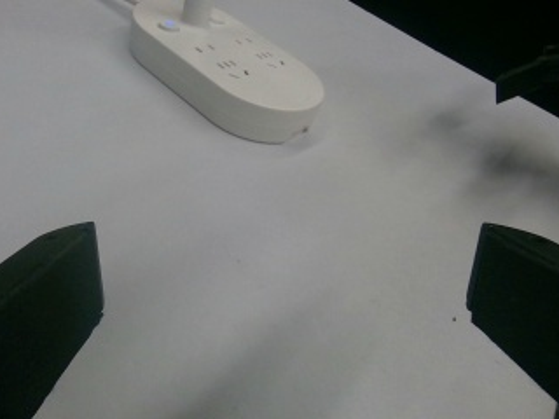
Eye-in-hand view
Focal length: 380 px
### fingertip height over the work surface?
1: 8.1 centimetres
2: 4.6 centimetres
1

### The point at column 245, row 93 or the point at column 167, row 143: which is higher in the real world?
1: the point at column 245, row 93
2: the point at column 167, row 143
1

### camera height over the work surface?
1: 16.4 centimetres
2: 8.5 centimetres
1

